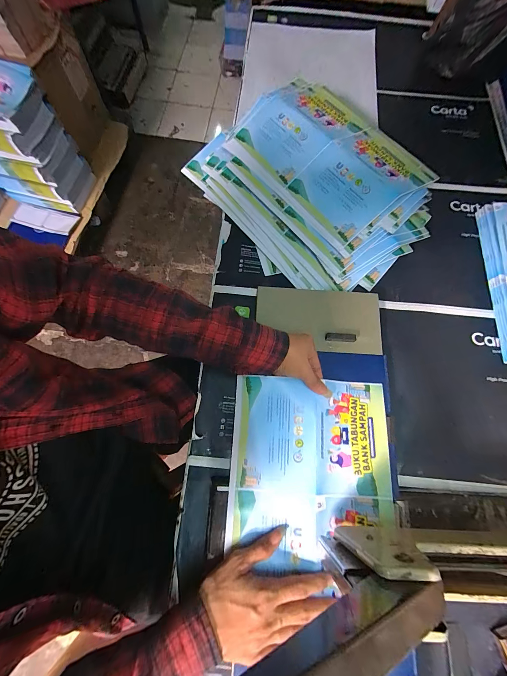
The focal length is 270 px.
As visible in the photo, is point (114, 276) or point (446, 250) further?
point (446, 250)

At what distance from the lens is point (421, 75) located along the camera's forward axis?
0.666 meters

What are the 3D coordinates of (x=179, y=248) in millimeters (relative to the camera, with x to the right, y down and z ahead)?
(-406, -494, 1459)

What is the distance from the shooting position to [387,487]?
361 mm

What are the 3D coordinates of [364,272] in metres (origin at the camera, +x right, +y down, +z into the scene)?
(0.191, -0.112, 0.456)

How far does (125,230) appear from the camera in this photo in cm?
152.9

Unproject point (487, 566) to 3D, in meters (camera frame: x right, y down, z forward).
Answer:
(0.268, 0.262, 0.304)

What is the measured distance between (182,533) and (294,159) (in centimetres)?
62.6

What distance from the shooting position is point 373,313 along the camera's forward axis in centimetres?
42.7

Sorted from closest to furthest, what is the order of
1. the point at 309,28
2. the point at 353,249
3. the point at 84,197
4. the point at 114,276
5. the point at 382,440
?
the point at 114,276 → the point at 382,440 → the point at 353,249 → the point at 309,28 → the point at 84,197

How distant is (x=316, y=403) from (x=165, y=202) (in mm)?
1623

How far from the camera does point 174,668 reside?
0.252 metres

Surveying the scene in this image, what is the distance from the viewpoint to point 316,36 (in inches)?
28.58

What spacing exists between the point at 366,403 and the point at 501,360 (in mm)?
265

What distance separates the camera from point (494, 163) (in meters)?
0.634

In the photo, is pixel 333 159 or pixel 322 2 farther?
pixel 322 2

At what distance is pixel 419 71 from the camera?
681 mm

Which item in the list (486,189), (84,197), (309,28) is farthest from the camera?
(84,197)

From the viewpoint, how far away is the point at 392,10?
2.412 feet

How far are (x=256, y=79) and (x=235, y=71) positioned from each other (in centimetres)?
188.5

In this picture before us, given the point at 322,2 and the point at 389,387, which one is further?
the point at 322,2

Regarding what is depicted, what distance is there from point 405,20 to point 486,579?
125.1 centimetres

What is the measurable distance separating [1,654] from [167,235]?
153.5 centimetres
